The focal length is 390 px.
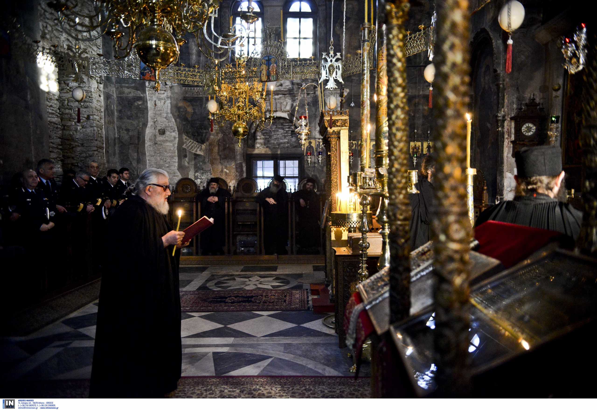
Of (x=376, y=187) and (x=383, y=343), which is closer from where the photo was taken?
(x=383, y=343)

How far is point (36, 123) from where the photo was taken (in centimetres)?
834

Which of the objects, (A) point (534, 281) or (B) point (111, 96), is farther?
(B) point (111, 96)

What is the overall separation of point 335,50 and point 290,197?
20.3 ft

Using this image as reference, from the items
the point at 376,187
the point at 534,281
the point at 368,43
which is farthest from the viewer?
the point at 368,43

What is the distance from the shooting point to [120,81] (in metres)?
12.8

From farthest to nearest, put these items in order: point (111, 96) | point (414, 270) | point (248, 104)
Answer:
1. point (111, 96)
2. point (248, 104)
3. point (414, 270)

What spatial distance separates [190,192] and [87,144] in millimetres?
4187

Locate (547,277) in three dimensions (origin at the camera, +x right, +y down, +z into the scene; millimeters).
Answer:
(728, 213, 1145)

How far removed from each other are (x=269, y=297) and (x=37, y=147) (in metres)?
6.33

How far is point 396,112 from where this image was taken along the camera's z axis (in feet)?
4.28

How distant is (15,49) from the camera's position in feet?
24.3

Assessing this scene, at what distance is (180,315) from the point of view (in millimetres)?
2816

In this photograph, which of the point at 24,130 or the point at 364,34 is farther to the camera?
the point at 24,130

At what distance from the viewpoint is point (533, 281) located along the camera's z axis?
1.18 metres

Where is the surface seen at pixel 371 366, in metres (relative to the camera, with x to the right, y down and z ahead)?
(0.29, 0.63, 1.54)

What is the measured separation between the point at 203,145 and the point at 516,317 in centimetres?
1275

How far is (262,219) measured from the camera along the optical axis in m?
9.04

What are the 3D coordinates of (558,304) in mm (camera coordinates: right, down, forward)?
(717, 276, 1079)

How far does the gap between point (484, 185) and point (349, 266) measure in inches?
235

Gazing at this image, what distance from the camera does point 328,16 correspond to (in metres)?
13.1

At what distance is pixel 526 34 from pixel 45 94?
34.2 ft

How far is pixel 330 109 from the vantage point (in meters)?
5.59
